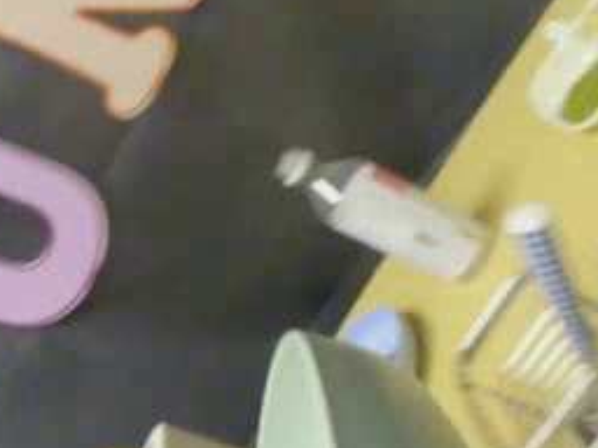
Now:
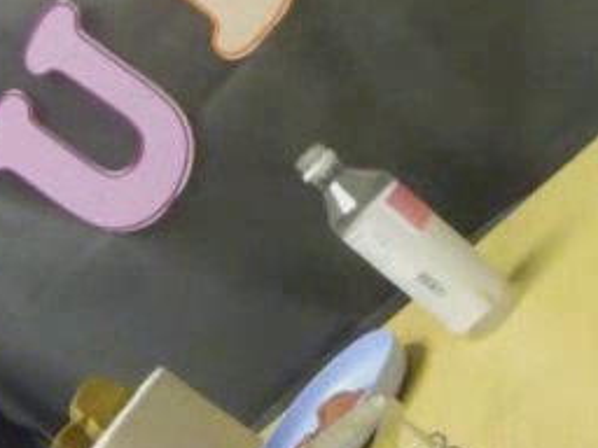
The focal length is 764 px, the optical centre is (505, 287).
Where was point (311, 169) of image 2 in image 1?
[293, 172]
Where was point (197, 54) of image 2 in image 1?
[93, 121]
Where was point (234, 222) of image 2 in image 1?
[156, 280]
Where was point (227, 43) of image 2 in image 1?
[121, 103]
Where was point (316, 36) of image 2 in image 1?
[201, 78]
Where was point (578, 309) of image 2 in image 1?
[582, 221]
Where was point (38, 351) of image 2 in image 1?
out of view
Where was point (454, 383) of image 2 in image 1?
[489, 320]
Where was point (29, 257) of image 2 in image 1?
out of view
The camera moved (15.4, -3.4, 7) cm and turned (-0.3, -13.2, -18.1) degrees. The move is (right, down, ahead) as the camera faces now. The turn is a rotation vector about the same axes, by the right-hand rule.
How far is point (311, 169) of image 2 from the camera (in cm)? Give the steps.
Match in image 1: (293, 172)
Lens distortion: too large to triangulate
Depth: about 52.2 cm
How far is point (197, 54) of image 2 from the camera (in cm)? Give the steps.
Match in image 1: (93, 121)
Lens distortion: too large to triangulate
Depth: about 82.5 cm
